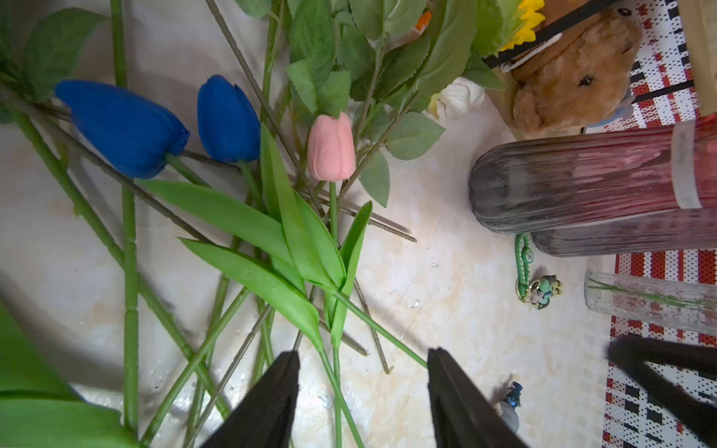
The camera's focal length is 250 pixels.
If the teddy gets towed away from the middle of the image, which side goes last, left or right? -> left
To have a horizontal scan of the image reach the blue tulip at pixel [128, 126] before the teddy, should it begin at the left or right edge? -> left
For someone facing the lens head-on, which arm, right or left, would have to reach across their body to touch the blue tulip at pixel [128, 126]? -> left
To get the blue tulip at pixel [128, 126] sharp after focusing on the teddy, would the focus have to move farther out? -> no
